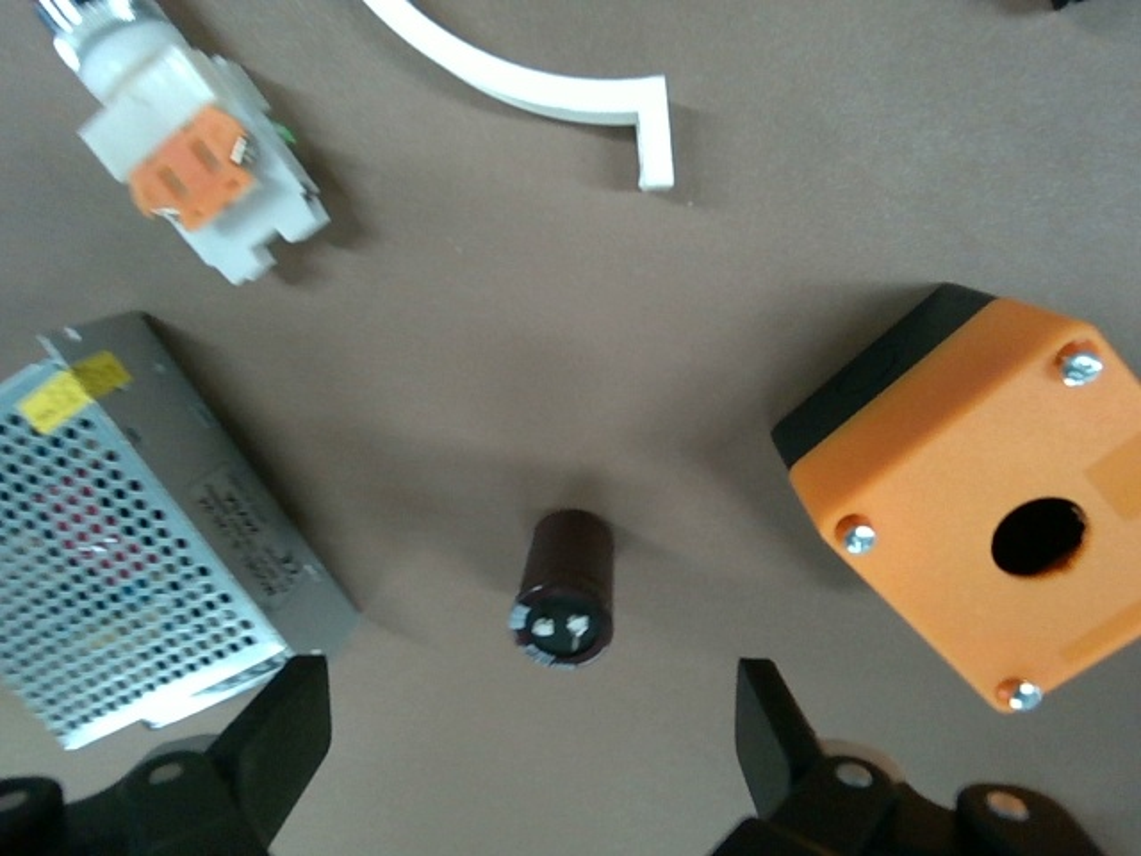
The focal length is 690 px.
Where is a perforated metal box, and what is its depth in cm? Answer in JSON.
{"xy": [125, 518], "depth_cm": 20.1}
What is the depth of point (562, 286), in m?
0.21
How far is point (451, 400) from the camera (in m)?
0.22
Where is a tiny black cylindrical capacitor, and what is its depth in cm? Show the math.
Pixel: (567, 587)
Edges: (520, 586), (611, 588)
Apparent size = sqrt((611 - 520)^2 + (588 - 586)^2) = 91 px
Physical size ≈ 2.6 cm
Distance = focal length * physical size / apparent size = 690 * 2.6 / 91 = 19.7 cm
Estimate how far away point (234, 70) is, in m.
0.18
